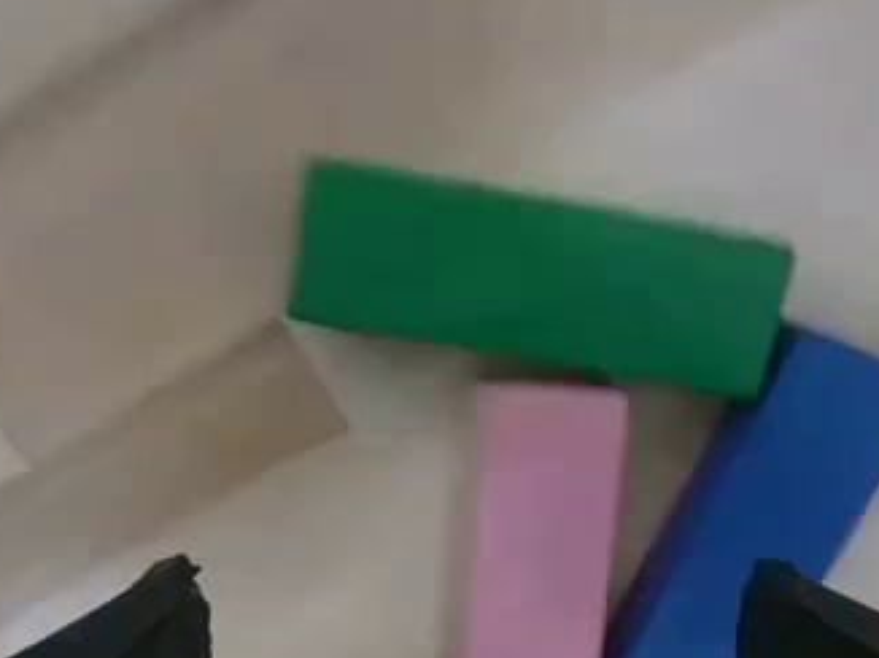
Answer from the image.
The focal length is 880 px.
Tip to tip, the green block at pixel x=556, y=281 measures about 72 millimeters.
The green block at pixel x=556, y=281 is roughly 23 millimeters across.
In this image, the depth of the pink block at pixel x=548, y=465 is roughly 139 millimeters.
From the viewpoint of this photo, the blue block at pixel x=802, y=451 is 138 millimeters away.
